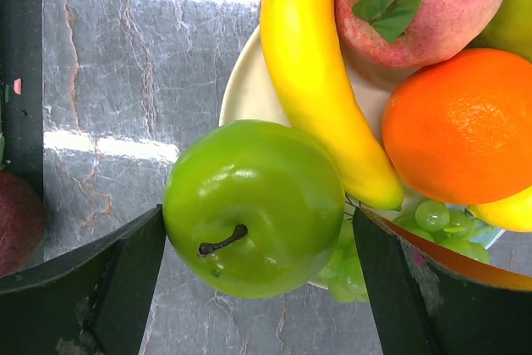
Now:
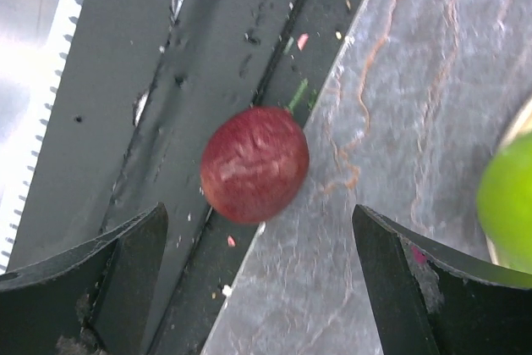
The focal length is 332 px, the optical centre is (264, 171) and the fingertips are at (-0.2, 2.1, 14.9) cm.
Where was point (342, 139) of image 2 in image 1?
[80, 173]
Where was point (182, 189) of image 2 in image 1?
out of view
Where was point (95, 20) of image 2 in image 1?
out of view
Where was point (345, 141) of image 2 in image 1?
[84, 173]
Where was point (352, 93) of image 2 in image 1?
[70, 128]
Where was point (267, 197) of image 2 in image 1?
out of view
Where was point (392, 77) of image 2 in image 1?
[101, 102]
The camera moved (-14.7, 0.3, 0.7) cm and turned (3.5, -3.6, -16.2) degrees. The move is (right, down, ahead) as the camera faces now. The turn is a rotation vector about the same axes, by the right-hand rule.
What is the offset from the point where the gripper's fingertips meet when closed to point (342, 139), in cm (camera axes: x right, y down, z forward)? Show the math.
In image 1: (80, 173)
Lens distortion: small
With the camera's turn undone = (80, 173) rotated by (-3.5, 3.6, 16.2) degrees = (110, 146)
Disparity in x = 110 - 342 = -232 px
Pixels from centre = 110 - 264 = -154 px
Depth = (focal length * move right - pixels from centre * move ahead) / disparity = (332 * (-14.7) - (-154) * 0.7) / (-232) = (-4880.4 - (-107.8)) / (-232) = -4772.6 / (-232) = 20.6 cm
Right of the camera = (x - centre x) * depth / focal length = (342 - 264) * 20.6 / 332 = 4.8 cm
Down from the camera = (y - centre y) * depth / focal length = (139 - 171) * 20.6 / 332 = -2.0 cm
From the fingertips = (right, down, depth) - fingertips = (4.8, -2.0, 20.6) - (-0.2, 2.1, 14.9) = (5.0, -4.1, 5.7) cm
Would the fingertips close on that exact spot? no
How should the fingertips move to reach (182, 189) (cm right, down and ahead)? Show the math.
In image 1: out of view, so can't triangulate
Estimated depth ~ 21.3 cm
Right of the camera = (x - centre x) * depth / focal length = (182 - 264) * 21.3 / 332 = -5.3 cm
Down from the camera = (y - centre y) * depth / focal length = (189 - 171) * 21.3 / 332 = 1.2 cm
From the fingertips = (right, down, depth) - fingertips = (-5.3, 1.2, 21.3) - (-0.2, 2.1, 14.9) = (-5.1, -0.9, 6.4) cm
Would the fingertips close on that exact spot? no
